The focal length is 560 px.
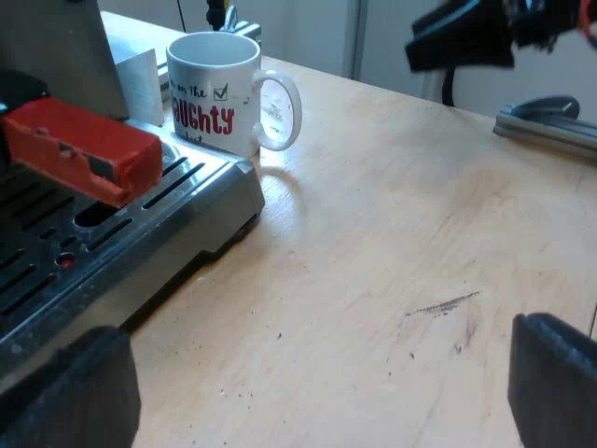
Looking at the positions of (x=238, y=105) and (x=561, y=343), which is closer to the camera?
(x=561, y=343)

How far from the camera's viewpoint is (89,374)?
10.0cm

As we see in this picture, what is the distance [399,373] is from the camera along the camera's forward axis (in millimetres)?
348

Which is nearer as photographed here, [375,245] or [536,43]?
[536,43]

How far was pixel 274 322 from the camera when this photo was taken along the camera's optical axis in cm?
37.6

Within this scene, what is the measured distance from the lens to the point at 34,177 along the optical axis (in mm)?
395

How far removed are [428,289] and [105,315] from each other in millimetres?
220

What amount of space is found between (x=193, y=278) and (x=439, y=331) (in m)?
0.175

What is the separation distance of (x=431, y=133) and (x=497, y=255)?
201 mm

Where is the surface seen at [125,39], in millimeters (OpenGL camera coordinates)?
(-170, 187, -537)

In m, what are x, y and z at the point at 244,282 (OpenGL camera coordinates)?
(-0.044, -0.032, -0.406)

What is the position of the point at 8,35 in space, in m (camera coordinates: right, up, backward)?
(-0.180, 0.123, -0.345)

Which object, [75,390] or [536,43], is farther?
[536,43]

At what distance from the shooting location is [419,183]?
521 mm

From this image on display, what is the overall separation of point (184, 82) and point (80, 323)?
0.801ft

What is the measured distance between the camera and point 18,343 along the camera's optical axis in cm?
28.5

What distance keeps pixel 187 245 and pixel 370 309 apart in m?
0.132

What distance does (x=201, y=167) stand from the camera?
416 mm

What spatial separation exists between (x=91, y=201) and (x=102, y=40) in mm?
130

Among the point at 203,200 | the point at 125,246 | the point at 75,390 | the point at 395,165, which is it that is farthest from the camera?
the point at 395,165

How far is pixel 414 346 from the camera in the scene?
36.6 centimetres

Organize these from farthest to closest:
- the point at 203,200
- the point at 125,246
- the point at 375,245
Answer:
1. the point at 375,245
2. the point at 203,200
3. the point at 125,246

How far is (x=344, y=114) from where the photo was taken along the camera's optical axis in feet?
2.050
